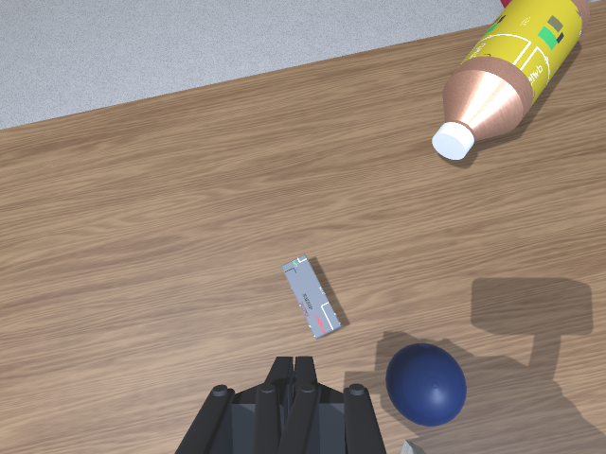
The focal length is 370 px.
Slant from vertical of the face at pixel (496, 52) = 69°
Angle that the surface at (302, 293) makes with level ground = 0°
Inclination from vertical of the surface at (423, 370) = 66°
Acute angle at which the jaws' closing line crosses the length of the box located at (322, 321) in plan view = 65°
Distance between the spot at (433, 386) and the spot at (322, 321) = 0.088 m
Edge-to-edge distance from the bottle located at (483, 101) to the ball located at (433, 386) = 0.152 m
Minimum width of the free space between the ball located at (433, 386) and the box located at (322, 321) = 0.042 m
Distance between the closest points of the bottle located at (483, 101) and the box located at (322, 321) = 0.144 m
